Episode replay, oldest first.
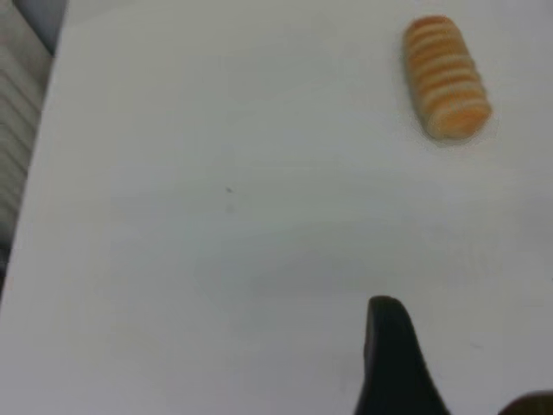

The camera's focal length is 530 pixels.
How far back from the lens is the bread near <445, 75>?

0.51 metres

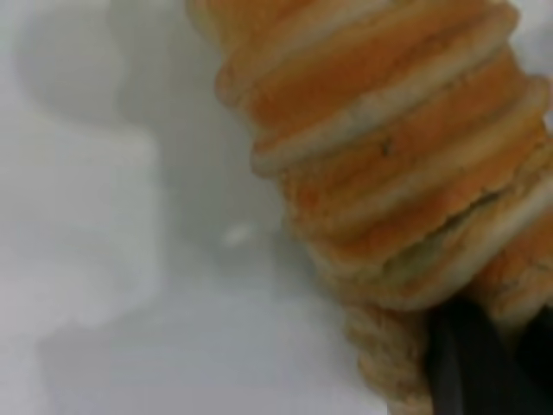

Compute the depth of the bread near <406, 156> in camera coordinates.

0.10 metres

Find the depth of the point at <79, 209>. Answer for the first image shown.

0.54 metres

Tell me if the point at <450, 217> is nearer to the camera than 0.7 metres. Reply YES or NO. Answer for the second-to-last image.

YES

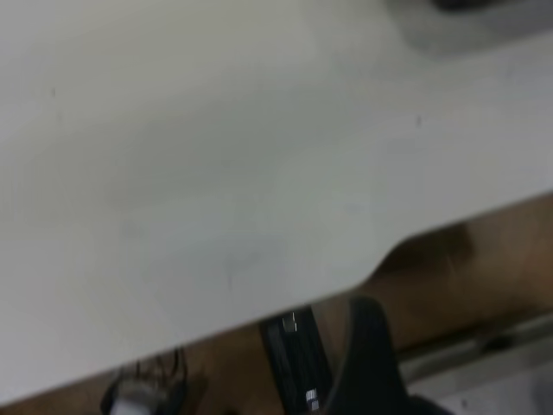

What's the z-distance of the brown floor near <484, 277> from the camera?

1.26 metres

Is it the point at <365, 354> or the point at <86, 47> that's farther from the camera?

The point at <86, 47>

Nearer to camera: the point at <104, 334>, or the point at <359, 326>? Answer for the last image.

The point at <359, 326>

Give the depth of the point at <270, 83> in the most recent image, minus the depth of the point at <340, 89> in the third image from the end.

-0.13 metres

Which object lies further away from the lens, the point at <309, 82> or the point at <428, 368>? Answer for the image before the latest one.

The point at <428, 368>

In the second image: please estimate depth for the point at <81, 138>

0.14 metres

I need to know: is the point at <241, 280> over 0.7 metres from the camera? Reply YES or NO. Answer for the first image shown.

NO

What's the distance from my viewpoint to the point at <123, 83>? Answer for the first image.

0.61 metres

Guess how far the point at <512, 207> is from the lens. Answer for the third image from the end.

0.49 metres

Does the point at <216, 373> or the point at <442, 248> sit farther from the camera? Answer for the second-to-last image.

The point at <216, 373>

